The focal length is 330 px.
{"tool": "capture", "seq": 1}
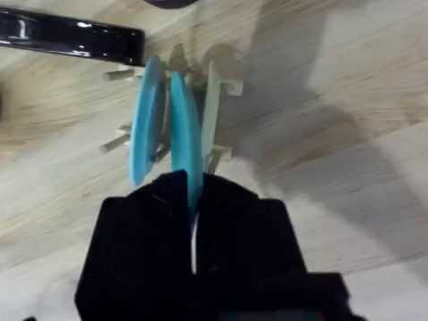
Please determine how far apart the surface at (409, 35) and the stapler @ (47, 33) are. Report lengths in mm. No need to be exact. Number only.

326

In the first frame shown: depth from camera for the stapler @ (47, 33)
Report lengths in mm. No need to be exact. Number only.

294

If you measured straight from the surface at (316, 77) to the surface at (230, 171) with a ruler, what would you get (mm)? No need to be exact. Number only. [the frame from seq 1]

127

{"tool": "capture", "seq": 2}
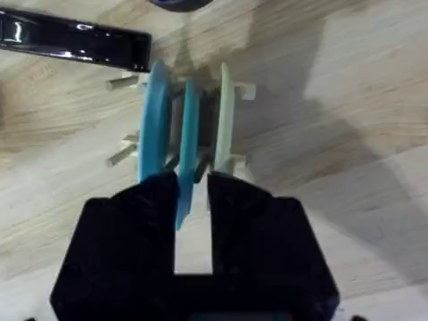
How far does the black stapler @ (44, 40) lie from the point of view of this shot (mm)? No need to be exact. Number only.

272

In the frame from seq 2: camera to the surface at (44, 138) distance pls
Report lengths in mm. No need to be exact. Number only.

352

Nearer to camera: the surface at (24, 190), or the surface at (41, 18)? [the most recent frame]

surface at (41, 18)

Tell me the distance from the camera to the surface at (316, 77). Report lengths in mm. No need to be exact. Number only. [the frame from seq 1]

316

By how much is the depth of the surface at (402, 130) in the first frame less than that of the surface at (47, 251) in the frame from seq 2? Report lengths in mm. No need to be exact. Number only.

76

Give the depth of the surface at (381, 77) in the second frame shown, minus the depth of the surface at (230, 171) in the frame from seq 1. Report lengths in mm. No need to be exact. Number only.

-65

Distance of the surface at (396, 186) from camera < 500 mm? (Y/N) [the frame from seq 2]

Y

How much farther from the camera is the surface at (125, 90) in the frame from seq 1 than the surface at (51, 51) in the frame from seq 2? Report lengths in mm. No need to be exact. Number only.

66

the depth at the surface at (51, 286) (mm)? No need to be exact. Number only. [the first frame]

437

